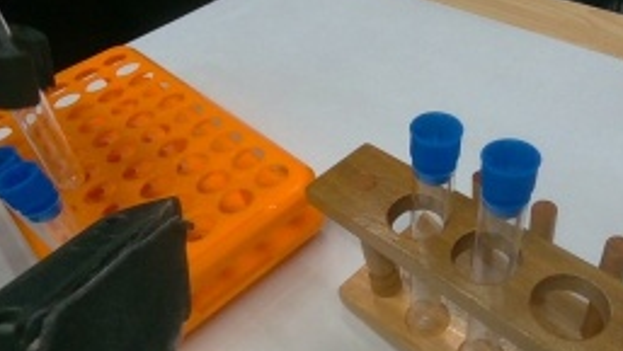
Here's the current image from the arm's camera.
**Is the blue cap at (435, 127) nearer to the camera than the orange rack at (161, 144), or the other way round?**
The blue cap is in front.

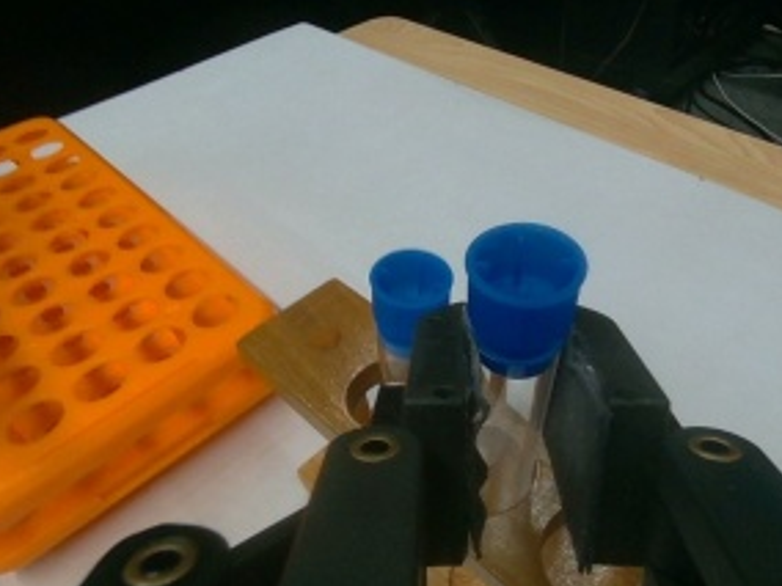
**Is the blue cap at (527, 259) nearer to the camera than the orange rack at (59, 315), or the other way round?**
The blue cap is in front.

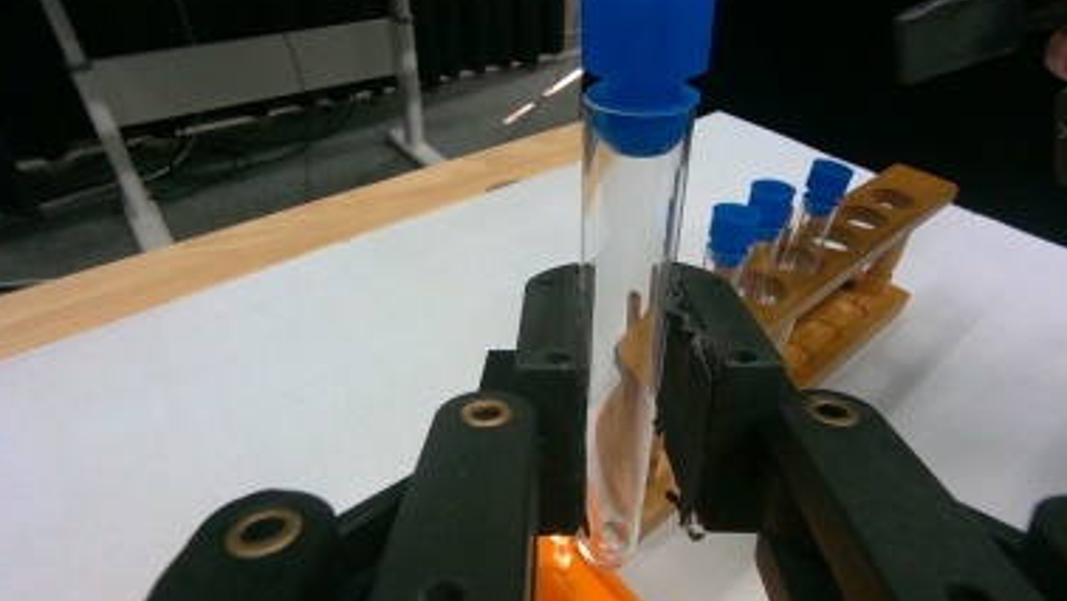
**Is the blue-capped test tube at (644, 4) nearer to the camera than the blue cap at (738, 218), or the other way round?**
The blue-capped test tube is in front.

